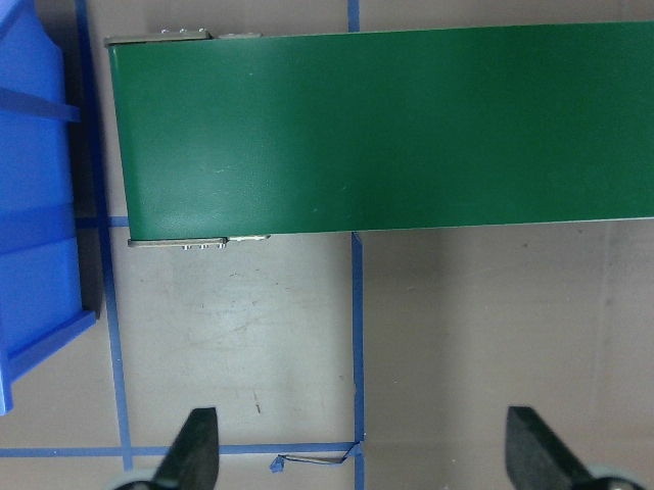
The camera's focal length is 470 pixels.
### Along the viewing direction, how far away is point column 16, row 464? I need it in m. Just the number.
0.491

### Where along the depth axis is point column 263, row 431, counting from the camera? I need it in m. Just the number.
0.485

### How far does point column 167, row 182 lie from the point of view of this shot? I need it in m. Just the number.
0.373

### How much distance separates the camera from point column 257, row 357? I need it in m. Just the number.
0.472

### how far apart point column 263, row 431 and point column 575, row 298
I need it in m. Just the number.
0.339

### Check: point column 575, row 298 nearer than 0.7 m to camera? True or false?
True

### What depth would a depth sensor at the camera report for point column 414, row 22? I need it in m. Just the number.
0.418

